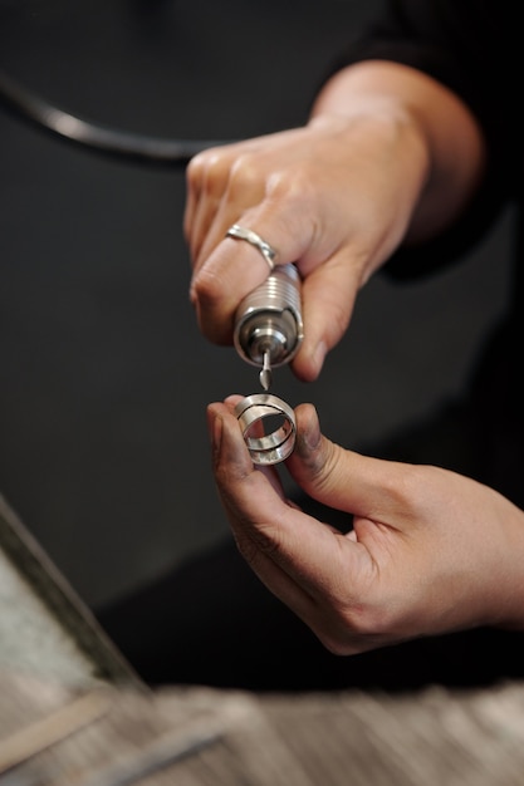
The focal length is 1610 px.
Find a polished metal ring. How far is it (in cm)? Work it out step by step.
Pixel: (275, 437)
Endpoints: (254, 393), (279, 461)
Size in the image = sqrt((279 - 254)^2 + (461 - 393)^2) = 72 px
Actual size: about 2.4 cm
Depth = focal length * actual size / size in the image = 1610 * 2.4 / 72 = 53.7 cm
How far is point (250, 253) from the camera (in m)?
0.626
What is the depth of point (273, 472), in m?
0.541
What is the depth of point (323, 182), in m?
0.677
